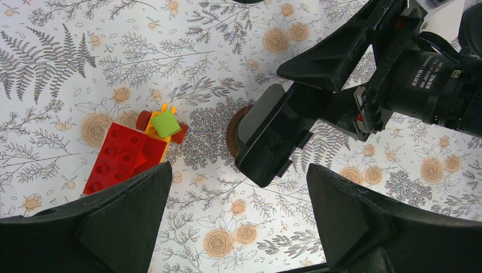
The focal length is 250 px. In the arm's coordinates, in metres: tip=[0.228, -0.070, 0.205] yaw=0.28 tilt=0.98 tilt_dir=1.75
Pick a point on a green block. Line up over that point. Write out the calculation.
Green block: pixel (165, 122)
Where the gripper would land: (218, 166)
Gap right in the picture ≈ -0.066 m
Gap up in the picture ≈ 0.050 m
Picture right, in the arm's axes = (cos(yaw), sin(yaw)) = (cos(0.28), sin(0.28)) = (0.961, 0.276)
Picture up, in the arm's axes = (-sin(yaw), cos(yaw)) = (-0.276, 0.961)
Move = gap right × picture right + gap up × picture up = -0.066 × (0.961, 0.276) + 0.050 × (-0.276, 0.961) = (-0.077, 0.030) m
Target = tip + move = (0.228, -0.070) + (-0.077, 0.030) = (0.151, -0.040) m
Length of the move = √((-0.077)² + 0.030²) = 0.083 m
Already lined up (within 0.02 m)? 0.083 ≥ 0.02, so no
